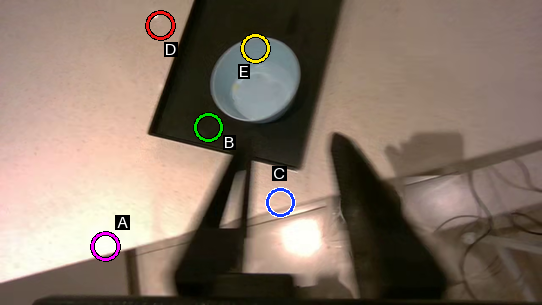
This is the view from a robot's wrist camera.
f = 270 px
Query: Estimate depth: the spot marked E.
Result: 15.8 in
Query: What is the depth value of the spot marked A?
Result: 16.8 in
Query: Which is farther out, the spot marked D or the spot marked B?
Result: the spot marked D
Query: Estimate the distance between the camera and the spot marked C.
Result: 14.9 in
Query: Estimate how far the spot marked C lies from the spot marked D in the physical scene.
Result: 15.6 in
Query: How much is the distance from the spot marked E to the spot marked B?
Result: 5.5 in
